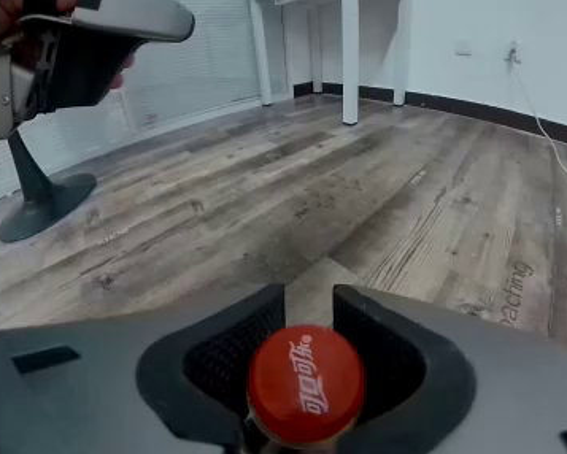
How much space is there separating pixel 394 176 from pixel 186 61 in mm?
1253

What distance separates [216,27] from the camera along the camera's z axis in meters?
1.06

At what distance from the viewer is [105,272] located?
461 mm

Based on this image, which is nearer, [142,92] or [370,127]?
[370,127]

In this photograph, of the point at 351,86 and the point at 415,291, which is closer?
the point at 415,291

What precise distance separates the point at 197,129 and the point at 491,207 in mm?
1309

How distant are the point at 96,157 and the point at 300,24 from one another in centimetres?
156.6

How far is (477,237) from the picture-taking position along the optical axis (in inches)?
16.09

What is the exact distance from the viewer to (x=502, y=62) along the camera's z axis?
673 mm

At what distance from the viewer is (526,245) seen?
1.182ft

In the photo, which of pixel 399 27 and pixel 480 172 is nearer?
pixel 480 172

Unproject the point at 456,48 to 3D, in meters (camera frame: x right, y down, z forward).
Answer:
(0.886, -0.877, 0.799)

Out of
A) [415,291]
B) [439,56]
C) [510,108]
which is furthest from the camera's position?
[439,56]

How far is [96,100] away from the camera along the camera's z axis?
0.13 meters

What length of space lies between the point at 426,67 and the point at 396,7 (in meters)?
0.41

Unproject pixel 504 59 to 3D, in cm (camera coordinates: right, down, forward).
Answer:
(105.1, -74.0, 65.7)

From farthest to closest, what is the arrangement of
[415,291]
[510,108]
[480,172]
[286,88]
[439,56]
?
[286,88] > [439,56] > [510,108] > [480,172] > [415,291]

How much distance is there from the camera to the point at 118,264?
0.48m

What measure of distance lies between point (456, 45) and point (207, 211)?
4.558ft

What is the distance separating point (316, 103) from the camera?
137.6 cm

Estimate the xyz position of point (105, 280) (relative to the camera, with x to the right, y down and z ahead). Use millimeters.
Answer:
(-356, 121, 444)

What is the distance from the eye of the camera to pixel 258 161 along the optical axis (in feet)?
2.60

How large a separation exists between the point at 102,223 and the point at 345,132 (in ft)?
3.00
